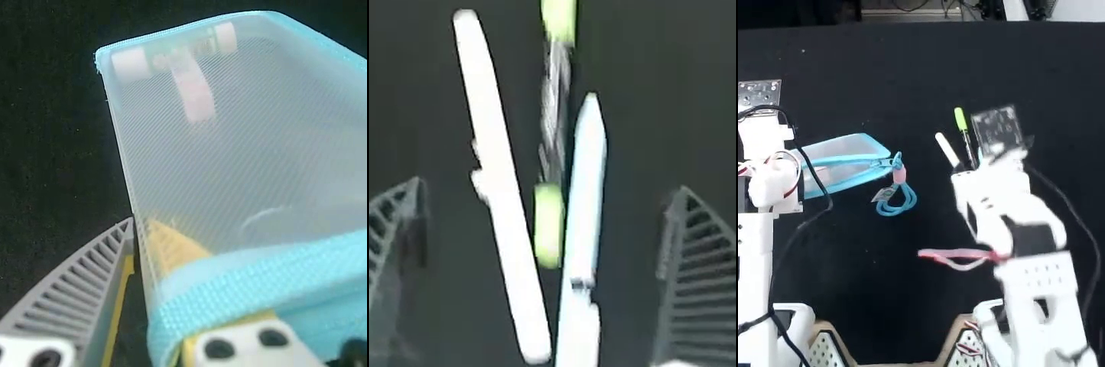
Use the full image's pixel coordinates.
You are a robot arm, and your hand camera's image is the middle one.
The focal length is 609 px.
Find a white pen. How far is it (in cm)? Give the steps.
Pixel: (497, 202)
Edges: (459, 12), (534, 364)
Span in the image = √((534 − 459)² + (364 − 12)²) = 360 px
Real span ≈ 14.7 cm
Distance = focal length × real span / span in the image = 609 × 14.7 / 360 = 24.9 cm
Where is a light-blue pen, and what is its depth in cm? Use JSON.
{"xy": [587, 173], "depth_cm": 24.4}
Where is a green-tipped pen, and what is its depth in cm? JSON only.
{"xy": [557, 6], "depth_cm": 26.5}
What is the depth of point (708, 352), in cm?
8.1
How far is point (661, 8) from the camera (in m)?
0.278
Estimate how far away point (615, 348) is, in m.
0.227
